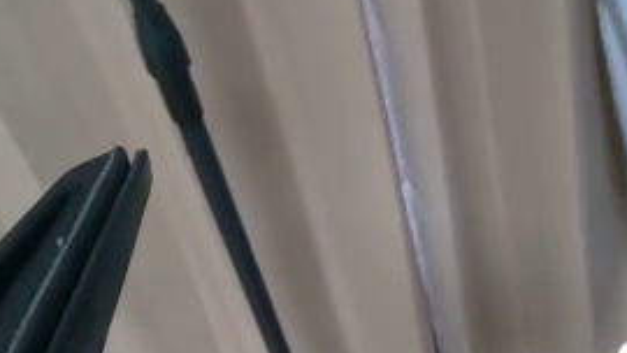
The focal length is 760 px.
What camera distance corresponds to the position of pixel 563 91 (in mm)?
829

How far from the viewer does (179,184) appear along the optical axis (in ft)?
2.968

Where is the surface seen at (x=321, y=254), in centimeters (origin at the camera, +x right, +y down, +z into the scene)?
(1.1, 10.5, 103.7)

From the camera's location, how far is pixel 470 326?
1.069 m

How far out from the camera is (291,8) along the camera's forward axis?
78.5 cm

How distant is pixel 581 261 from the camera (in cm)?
99.2

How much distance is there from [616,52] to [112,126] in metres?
0.546

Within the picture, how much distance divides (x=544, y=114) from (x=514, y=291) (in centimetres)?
32.1

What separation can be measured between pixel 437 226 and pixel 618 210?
24.0 centimetres

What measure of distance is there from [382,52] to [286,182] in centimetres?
24.3

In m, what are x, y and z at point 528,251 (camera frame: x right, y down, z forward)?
(0.290, 0.102, 1.014)

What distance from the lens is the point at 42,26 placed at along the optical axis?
2.556 ft

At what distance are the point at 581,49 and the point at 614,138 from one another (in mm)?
139

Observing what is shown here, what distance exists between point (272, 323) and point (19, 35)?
378 mm

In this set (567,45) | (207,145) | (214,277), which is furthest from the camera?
(214,277)

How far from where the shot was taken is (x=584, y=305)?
41.24 inches

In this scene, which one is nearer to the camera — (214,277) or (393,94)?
(393,94)

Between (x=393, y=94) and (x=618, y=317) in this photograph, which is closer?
(x=393, y=94)

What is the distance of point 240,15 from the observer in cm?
81.5

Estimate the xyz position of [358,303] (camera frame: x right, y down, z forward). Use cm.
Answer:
(6.4, 17.9, 107.4)

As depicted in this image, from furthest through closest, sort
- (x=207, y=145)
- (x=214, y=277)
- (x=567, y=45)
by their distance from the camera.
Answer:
(x=214, y=277) → (x=567, y=45) → (x=207, y=145)

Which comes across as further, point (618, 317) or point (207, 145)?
point (618, 317)

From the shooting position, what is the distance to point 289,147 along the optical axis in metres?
0.921
